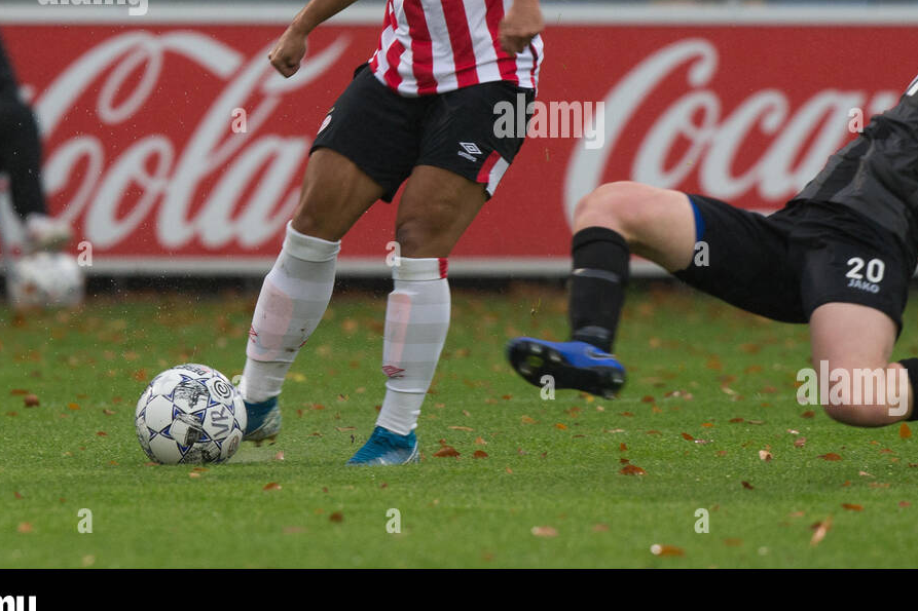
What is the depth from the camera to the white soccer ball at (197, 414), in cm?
492.2
